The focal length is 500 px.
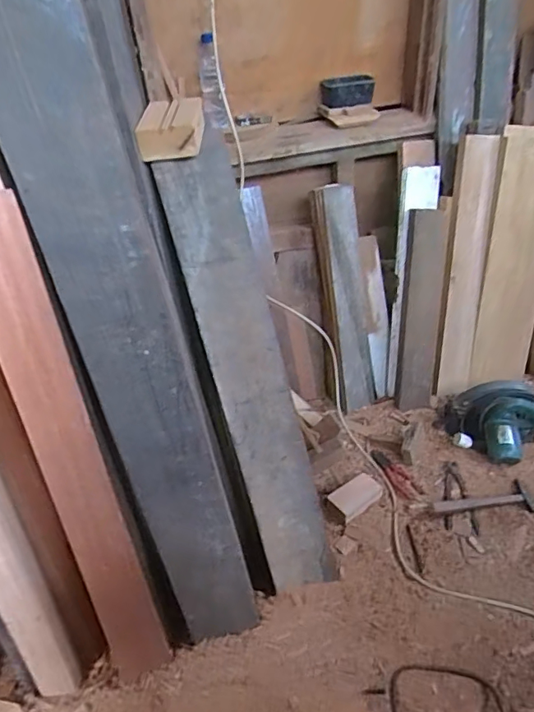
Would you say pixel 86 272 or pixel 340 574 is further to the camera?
pixel 340 574

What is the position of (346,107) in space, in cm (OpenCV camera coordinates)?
(22.1, -69.3, 140.0)

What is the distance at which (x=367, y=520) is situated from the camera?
1.260 meters

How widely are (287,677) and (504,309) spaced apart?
1.293 m

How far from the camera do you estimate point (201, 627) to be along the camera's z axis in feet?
3.459

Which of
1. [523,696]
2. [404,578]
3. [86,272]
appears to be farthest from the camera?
[404,578]

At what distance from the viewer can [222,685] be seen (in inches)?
40.79

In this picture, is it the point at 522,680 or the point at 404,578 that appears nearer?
the point at 522,680

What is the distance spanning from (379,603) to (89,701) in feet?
2.095

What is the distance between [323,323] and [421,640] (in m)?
0.909

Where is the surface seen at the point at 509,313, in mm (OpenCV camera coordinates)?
(830, -145, 1717)

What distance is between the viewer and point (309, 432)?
53.35 inches

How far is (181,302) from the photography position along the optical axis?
98.9 centimetres

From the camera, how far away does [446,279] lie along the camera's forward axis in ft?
5.069

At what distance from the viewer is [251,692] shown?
1.028m

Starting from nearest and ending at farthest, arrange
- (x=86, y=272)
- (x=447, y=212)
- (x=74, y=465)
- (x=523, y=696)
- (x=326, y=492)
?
(x=86, y=272), (x=74, y=465), (x=523, y=696), (x=326, y=492), (x=447, y=212)

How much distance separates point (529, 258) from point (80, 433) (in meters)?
1.494

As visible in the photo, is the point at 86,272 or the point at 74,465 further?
the point at 74,465

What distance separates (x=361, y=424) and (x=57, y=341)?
3.351 feet

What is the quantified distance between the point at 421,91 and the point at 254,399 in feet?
4.632

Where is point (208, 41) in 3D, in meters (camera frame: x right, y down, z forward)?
(-0.138, -0.738, 1.179)

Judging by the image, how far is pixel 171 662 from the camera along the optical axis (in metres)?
1.052

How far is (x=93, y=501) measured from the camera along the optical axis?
87.2cm
